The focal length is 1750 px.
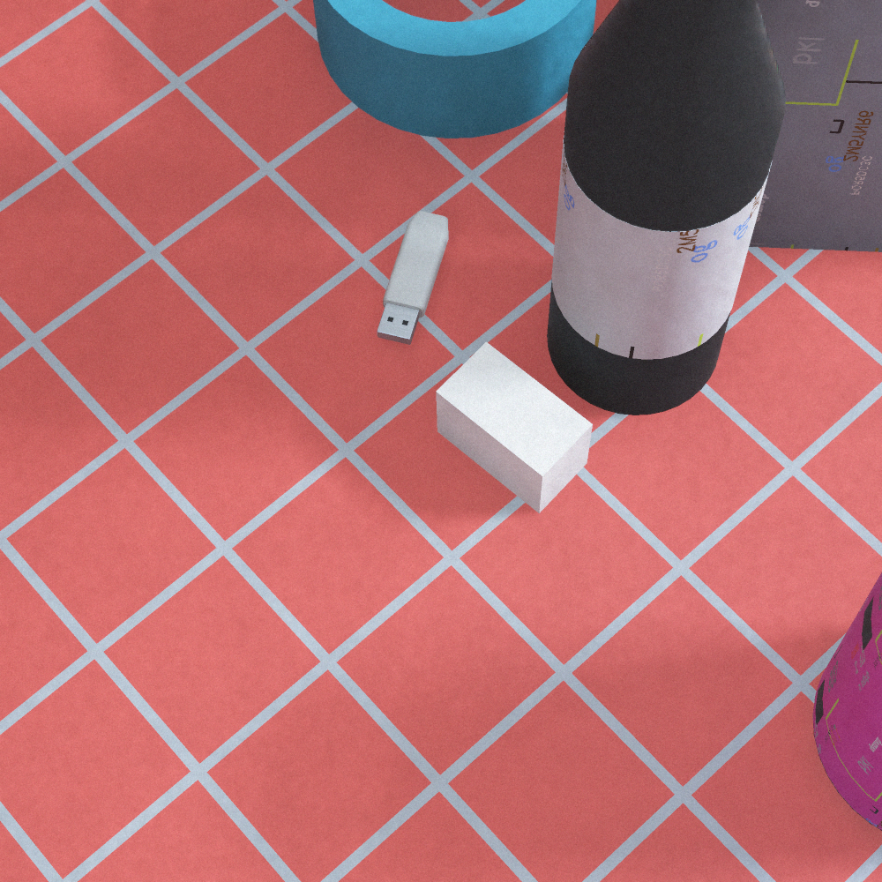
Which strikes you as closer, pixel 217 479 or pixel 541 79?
pixel 217 479

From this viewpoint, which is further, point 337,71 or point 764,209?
point 337,71

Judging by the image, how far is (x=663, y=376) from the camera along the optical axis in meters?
0.569

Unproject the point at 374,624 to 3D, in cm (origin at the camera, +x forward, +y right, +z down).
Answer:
(56.2, -2.1, 5.9)

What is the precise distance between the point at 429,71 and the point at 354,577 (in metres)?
0.180

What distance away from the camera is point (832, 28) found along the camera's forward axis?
0.512 metres

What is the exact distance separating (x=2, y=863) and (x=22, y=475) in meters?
0.130

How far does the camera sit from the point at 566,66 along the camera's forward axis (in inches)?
25.05

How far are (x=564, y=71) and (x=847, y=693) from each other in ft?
0.856

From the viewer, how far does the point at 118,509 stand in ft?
1.905

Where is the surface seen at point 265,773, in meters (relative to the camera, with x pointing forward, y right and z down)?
(0.541, -0.054, 0.103)

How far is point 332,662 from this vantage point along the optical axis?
1.825ft

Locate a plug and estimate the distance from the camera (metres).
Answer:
(413, 276), 0.609 metres

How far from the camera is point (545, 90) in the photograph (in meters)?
0.636

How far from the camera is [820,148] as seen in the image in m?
0.566

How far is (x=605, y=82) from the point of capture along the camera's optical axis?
0.461m

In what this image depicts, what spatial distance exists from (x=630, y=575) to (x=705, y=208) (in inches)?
5.47

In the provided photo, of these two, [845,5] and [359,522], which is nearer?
[845,5]
